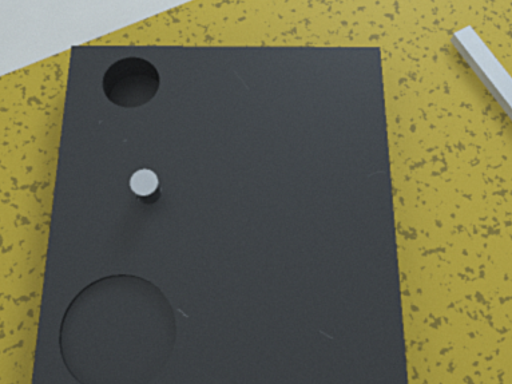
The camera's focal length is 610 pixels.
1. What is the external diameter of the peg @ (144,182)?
1.3cm.
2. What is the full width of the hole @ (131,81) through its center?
3.1cm.
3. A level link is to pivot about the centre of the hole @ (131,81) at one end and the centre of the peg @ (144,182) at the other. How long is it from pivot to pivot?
6.4cm.
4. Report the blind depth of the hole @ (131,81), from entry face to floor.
1.9cm.
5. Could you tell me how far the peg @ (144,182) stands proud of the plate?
1.5cm.
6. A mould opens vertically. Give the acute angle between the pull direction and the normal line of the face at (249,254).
0°.
